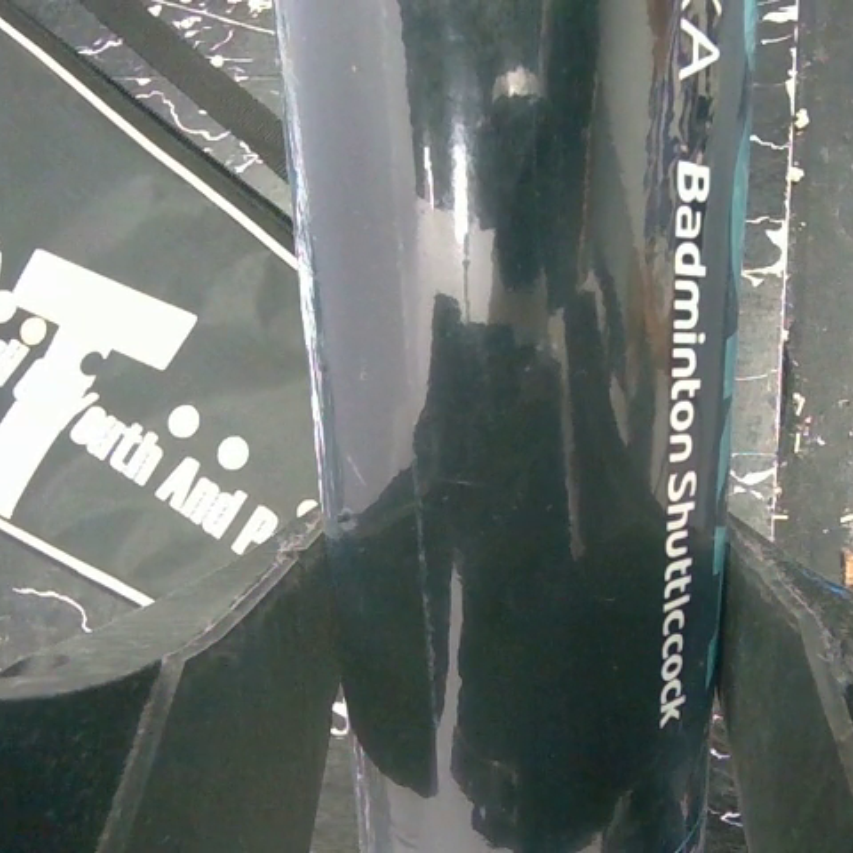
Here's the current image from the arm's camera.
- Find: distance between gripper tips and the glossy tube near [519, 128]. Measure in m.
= 0.082
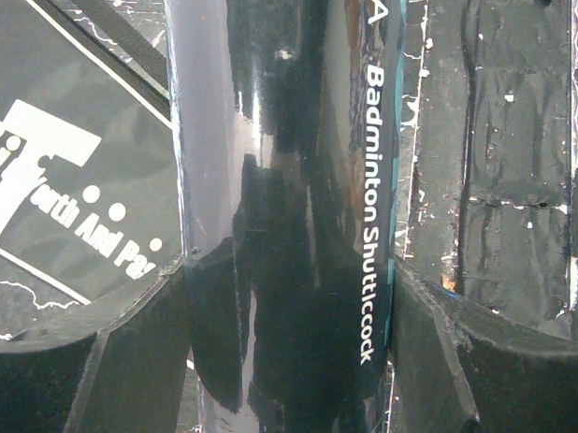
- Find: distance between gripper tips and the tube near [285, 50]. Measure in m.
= 0.082
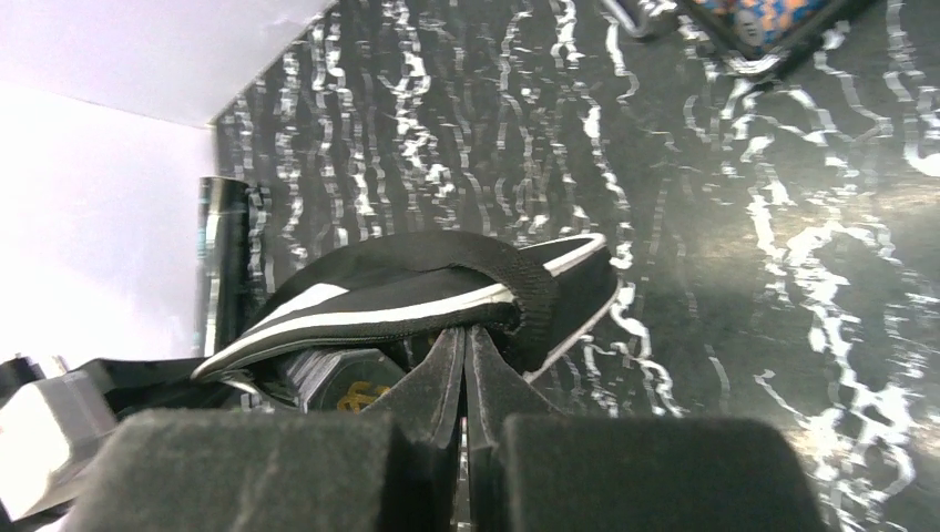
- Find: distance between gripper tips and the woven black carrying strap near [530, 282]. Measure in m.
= 0.026
